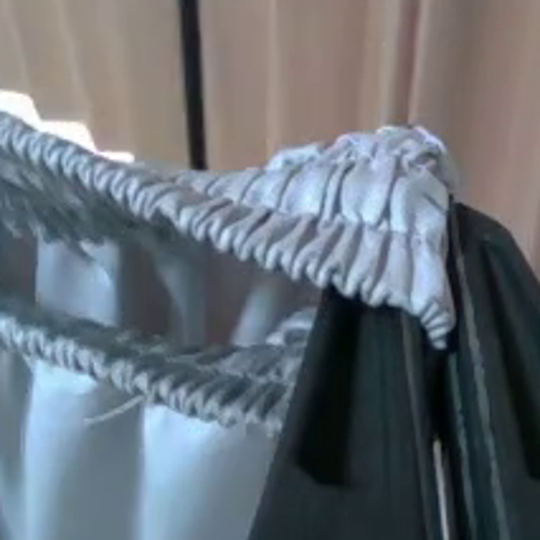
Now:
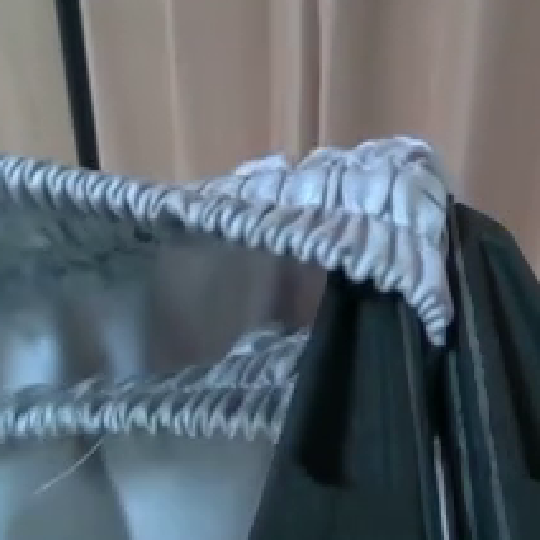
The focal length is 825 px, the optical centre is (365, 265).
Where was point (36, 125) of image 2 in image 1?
[134, 47]
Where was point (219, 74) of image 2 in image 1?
[317, 6]
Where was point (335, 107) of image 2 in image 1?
[432, 46]
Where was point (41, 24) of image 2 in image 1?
out of view
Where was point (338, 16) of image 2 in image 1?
out of view
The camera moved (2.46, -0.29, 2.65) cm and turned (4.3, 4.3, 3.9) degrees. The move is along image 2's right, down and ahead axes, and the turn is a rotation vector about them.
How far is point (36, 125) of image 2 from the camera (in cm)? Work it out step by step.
In image 1: (134, 47)
Lens distortion: small
Corrected for the turn = (134, 47) rotated by (-4.3, -4.3, -3.9) degrees = (58, 126)
Disparity in x = 58 - 36 = 22 px
Pixels from centre = 58 - 365 = -307 px
Depth = (focal length · move right - pixels from centre · move ahead) / disparity = (825 · 2.46 - (-307) · 2.65) / 22 = (2029.5 - (-813.55)) / 22 = 2843.05 / 22 = 129.2 cm
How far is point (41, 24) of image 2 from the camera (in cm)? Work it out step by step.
In image 1: out of view, so can't triangulate
Depth by eye ≈ 116.6 cm
